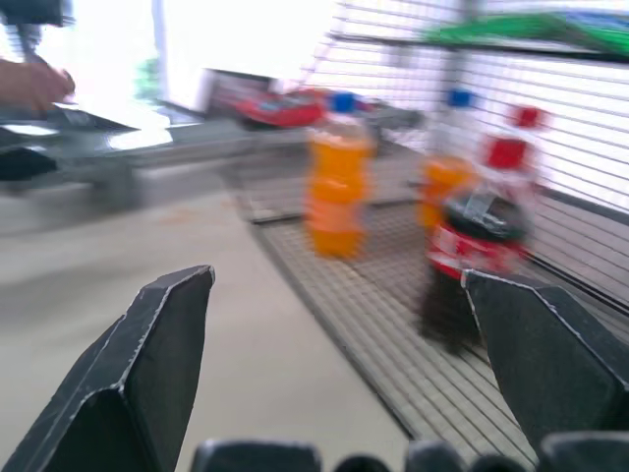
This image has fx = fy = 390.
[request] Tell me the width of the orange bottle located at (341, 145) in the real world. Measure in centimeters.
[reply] about 5.5 centimeters
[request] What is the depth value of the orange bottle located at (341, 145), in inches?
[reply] about 13.7 inches
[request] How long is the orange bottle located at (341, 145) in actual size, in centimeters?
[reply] about 15.6 centimeters
